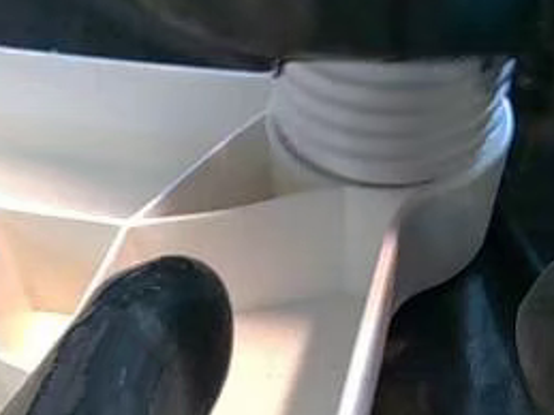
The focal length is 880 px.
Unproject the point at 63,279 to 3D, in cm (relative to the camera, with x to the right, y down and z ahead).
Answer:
(-4.5, 1.5, 18.5)

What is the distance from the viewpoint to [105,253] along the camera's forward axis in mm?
181

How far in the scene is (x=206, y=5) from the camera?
136 mm

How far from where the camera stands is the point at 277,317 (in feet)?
0.61

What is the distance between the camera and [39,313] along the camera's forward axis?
0.19 m

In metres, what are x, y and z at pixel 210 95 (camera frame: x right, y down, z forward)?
(-0.016, -0.026, 0.205)

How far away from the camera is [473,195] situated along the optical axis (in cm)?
18.4

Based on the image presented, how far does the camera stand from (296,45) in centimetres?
13.5

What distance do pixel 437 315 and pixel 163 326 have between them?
0.11 m

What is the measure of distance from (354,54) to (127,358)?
7.3 centimetres

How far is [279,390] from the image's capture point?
17.0 centimetres

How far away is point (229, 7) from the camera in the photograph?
0.441 ft

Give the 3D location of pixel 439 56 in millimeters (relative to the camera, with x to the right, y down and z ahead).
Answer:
(25, -23, 132)

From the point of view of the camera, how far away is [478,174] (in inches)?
7.16
